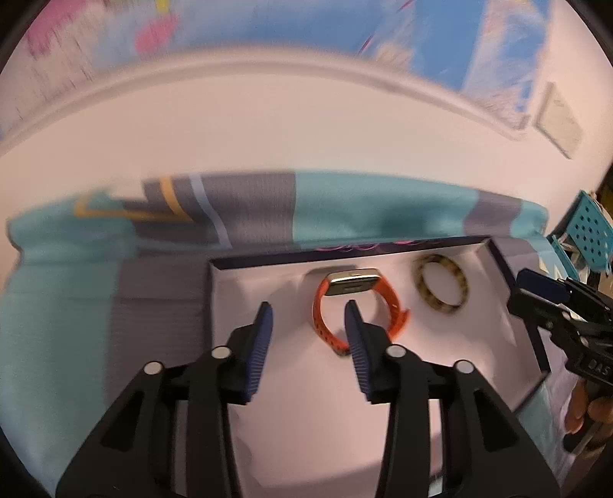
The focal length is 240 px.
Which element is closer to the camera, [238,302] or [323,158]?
[238,302]

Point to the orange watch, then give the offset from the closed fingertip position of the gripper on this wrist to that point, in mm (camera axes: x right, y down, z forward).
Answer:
(353, 281), offset (32, -11, 30)

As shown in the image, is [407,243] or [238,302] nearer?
[238,302]

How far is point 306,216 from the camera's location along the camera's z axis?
0.222 metres

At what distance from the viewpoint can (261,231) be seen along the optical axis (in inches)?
8.82

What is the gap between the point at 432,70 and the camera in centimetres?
14.2

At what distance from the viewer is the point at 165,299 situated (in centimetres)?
15.0

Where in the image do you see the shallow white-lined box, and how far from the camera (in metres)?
[509, 276], 0.188 metres

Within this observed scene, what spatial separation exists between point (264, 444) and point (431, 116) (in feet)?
0.976

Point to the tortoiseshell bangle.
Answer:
[440, 285]

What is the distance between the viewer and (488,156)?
22.6 cm

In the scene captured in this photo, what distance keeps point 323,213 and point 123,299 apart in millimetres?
194

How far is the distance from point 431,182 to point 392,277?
5.13 inches

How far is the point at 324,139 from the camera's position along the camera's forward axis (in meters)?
0.190

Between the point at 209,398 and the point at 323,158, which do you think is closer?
the point at 209,398

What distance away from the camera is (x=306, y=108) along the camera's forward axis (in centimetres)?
16.5

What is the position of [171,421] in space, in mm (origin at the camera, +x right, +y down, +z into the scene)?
(-46, 59, 53)

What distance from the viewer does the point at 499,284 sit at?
0.200 metres

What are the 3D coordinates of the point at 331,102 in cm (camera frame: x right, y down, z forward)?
(1.9, -11.8, 16.4)

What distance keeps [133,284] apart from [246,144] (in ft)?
0.489
